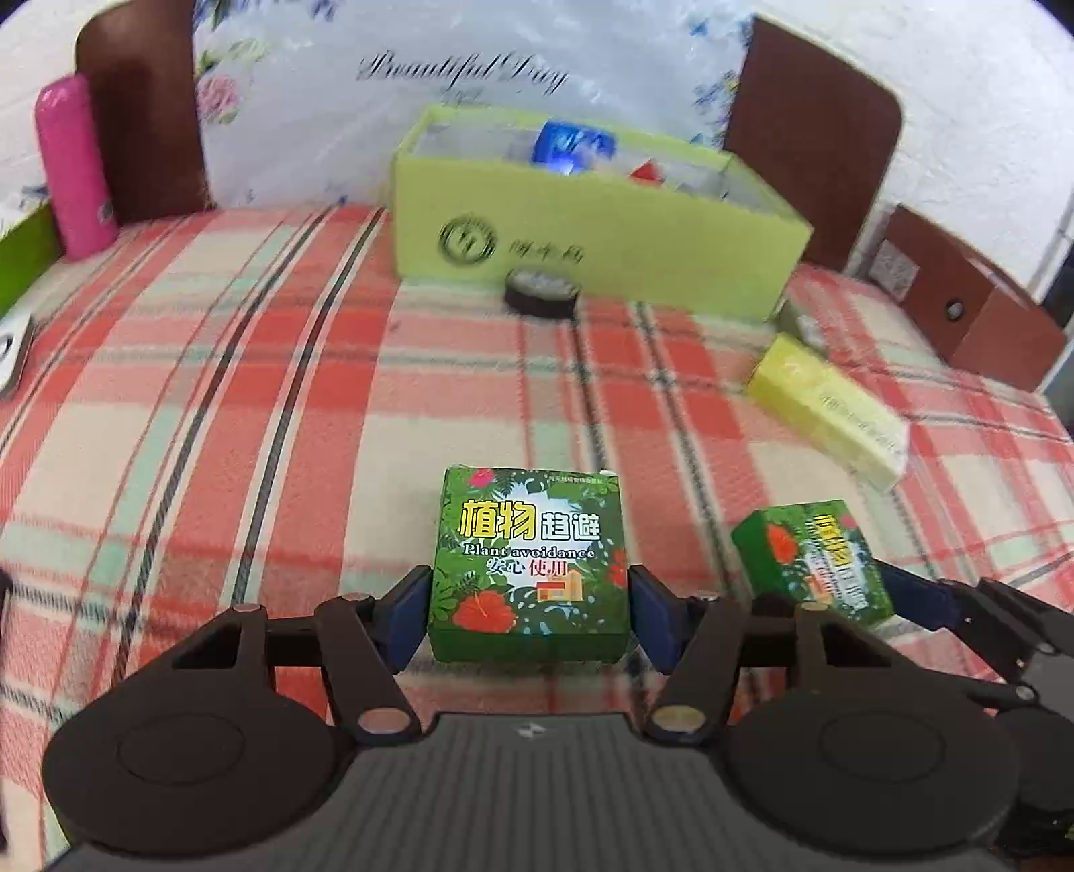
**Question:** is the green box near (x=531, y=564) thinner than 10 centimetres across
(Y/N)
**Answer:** Y.

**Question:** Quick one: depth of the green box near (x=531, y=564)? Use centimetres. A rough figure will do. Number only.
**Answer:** 15

